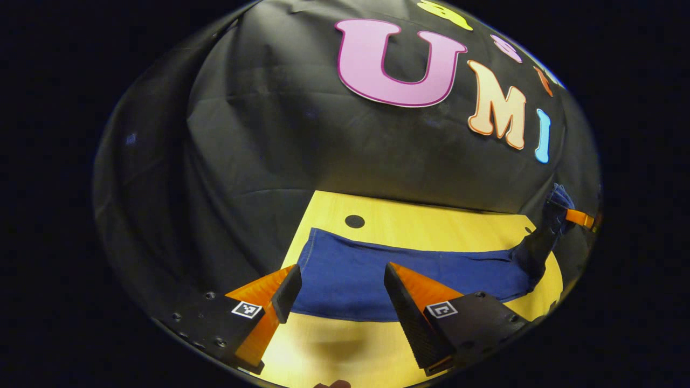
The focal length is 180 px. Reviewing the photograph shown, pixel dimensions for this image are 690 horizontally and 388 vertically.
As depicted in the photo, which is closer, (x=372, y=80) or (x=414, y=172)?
(x=372, y=80)

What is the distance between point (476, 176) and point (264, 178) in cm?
68.5

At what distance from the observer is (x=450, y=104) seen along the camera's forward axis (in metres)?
0.317

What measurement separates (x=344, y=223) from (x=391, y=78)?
16.88 inches

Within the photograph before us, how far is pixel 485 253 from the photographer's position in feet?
1.145

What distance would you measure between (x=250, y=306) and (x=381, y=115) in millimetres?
445

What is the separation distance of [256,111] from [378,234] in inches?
19.38

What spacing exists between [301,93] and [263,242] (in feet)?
2.000

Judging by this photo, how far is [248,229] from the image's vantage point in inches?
22.83

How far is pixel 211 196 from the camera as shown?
1.529 feet

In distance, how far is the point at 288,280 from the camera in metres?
0.108

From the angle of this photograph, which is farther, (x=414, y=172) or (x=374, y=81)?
(x=414, y=172)

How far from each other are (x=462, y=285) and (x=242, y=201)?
69.4cm

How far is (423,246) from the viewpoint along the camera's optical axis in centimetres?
39.5

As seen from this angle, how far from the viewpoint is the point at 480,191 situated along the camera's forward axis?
47.9cm

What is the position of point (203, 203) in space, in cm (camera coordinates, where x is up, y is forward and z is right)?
(-2.6, 44.3, -48.3)

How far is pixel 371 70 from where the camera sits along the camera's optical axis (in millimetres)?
291

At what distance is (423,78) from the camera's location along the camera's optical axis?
0.283m

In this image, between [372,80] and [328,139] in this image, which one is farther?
[328,139]

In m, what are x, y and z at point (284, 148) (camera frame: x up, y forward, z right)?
(0.154, 0.445, -0.168)

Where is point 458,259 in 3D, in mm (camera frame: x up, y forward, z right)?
(-183, 346, 292)
